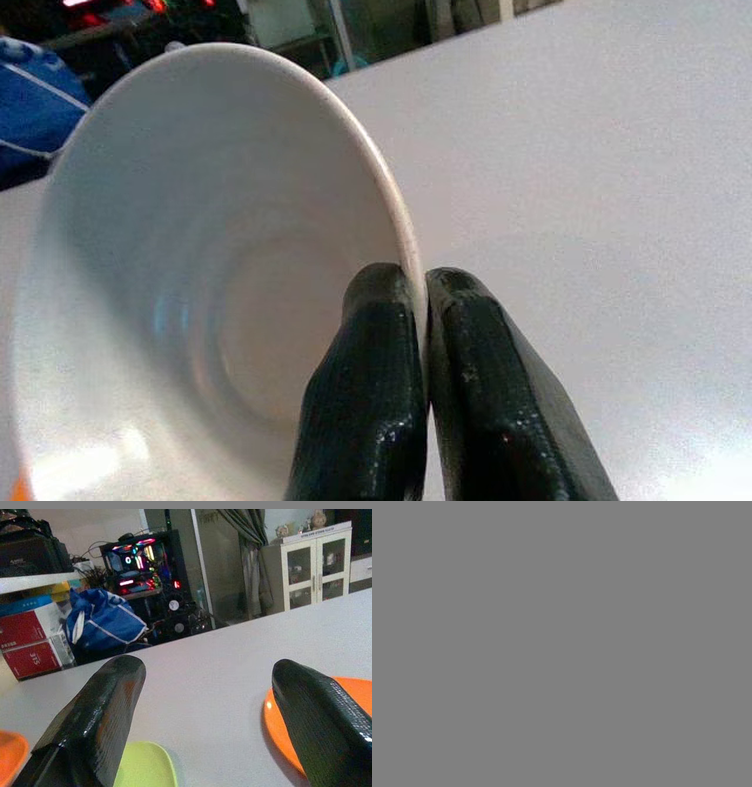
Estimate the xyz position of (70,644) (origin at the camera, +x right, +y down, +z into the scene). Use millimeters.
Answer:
(-403, -11, 801)

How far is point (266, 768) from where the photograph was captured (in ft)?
0.90

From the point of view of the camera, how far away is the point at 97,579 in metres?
1.23

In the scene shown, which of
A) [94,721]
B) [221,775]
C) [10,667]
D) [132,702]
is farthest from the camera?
[10,667]

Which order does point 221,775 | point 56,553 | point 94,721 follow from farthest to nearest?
point 56,553 → point 221,775 → point 94,721

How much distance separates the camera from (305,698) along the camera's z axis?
0.249ft

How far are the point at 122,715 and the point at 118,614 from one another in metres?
0.81

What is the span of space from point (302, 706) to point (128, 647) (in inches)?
31.84

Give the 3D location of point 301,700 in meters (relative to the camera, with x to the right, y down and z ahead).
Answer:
(0.038, 0.018, 0.079)

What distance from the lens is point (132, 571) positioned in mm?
1216

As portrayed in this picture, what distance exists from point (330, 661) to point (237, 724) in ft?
0.79

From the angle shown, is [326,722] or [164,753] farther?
[164,753]

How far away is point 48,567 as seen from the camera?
2.940 ft

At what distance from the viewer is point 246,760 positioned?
289mm

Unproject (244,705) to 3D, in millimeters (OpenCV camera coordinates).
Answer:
(91, 94, 386)

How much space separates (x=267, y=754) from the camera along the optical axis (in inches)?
11.39

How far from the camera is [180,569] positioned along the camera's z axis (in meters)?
1.15

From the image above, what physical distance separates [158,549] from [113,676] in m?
1.22

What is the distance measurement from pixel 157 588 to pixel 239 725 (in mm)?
839

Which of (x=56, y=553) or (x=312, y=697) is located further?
(x=56, y=553)

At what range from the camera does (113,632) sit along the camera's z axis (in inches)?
32.37

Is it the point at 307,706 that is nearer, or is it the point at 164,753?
the point at 307,706

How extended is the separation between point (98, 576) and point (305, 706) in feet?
4.35
